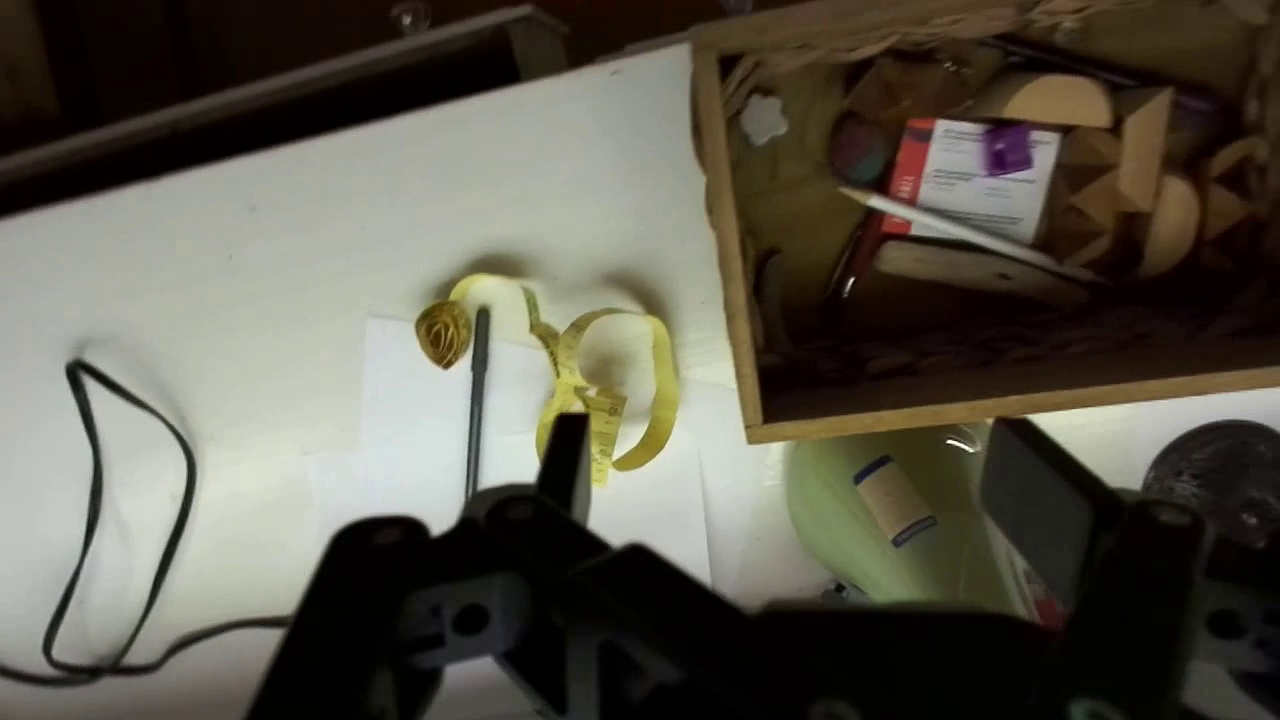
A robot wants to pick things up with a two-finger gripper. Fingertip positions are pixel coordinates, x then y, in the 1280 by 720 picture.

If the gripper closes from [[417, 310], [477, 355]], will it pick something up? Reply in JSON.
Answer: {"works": true}

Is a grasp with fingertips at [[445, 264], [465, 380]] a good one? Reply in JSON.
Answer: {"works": true}

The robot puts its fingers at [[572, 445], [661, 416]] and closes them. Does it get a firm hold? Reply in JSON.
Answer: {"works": true}

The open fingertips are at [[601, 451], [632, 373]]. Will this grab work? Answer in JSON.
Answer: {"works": false, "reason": "finger_hits_object"}

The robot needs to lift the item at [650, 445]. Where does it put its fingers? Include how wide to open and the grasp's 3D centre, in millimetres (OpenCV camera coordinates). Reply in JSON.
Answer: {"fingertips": [[549, 397], [616, 362]], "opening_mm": 50, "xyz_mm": [-40, 11, 462]}

